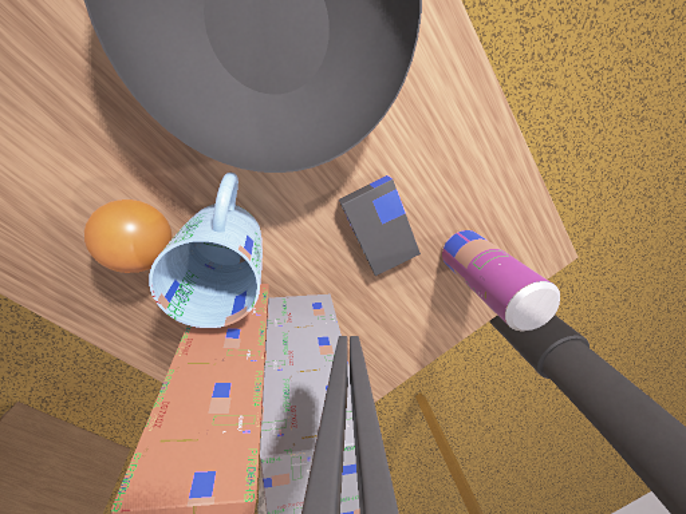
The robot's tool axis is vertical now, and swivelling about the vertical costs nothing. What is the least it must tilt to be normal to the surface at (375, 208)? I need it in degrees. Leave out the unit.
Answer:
0
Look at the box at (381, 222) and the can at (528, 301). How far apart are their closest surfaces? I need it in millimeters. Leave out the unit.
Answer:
36
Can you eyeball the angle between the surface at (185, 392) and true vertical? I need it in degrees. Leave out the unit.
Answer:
0
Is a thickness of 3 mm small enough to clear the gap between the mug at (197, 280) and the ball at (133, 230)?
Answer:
Yes
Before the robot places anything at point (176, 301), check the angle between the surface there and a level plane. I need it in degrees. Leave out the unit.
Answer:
90
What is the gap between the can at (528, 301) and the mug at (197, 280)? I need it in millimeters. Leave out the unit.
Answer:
213
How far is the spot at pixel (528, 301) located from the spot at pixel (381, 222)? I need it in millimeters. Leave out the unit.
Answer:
157
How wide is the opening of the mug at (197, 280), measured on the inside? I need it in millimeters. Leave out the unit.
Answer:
76
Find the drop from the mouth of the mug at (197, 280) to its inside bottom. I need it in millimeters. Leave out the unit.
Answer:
104
